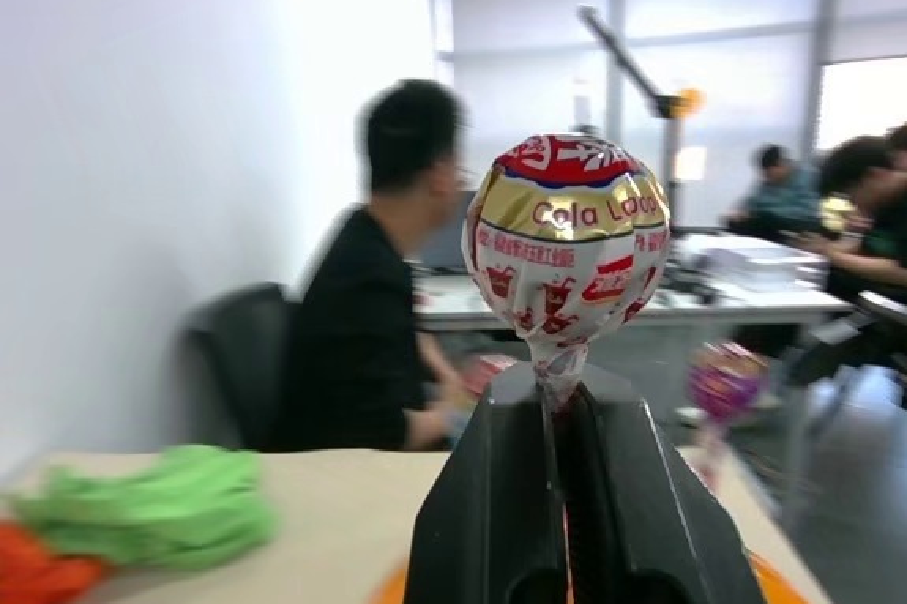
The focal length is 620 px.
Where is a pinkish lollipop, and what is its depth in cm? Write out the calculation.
Location: (565, 235)
Edges: (514, 147), (621, 324)
Size in pixels = √((621 − 514)² + (324 − 147)²) = 207 px
True size ≈ 2.8 cm
Depth = focal length × true size / size in pixels = 620 × 2.8 / 207 = 8.4 cm
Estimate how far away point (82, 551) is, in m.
0.488
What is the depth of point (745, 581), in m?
0.061
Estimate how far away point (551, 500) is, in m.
0.066
